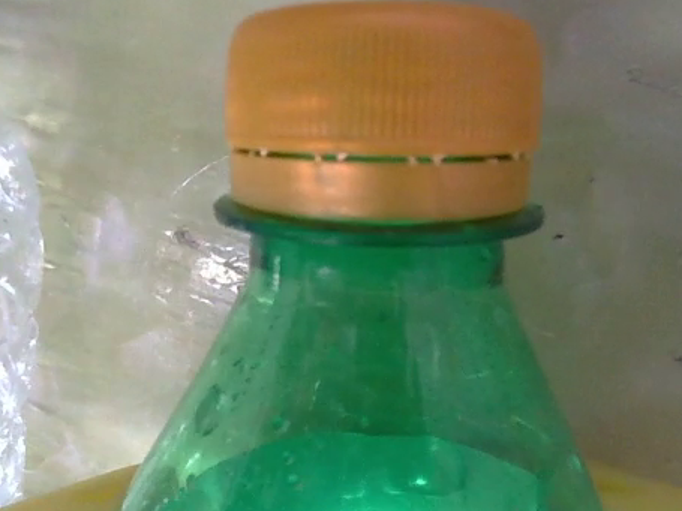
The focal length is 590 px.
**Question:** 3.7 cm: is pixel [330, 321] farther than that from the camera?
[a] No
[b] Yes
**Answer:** b

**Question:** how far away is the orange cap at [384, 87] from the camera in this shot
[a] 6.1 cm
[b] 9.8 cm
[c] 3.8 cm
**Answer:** a

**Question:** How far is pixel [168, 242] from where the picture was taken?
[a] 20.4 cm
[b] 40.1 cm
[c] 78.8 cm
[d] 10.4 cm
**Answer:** d

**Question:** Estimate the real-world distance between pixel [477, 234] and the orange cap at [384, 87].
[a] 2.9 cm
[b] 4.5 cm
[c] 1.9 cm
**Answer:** c

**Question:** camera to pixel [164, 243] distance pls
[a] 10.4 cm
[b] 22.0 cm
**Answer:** a

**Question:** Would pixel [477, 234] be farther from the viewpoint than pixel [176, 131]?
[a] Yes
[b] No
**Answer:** b

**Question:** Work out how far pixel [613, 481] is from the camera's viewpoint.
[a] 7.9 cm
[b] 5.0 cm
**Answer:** a

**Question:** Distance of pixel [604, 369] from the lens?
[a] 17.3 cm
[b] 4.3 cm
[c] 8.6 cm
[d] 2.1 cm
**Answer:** c

